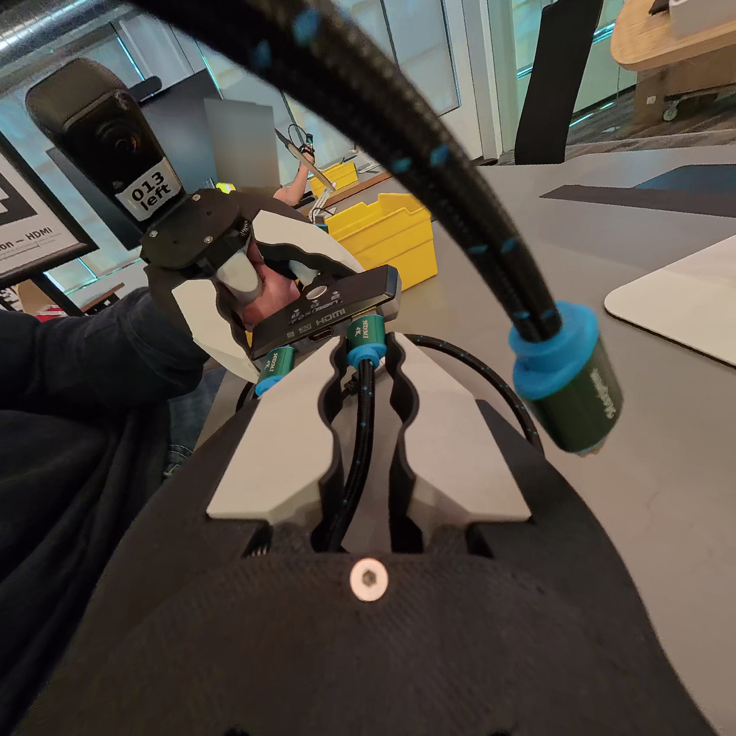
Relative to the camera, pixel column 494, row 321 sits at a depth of 0.30 metres.
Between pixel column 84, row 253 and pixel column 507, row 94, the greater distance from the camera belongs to pixel column 507, row 94.
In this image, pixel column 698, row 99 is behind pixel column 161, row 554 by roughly 2.65 metres.
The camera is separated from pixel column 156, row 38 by 3.38 metres.
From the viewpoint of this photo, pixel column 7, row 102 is 3.33 metres away.
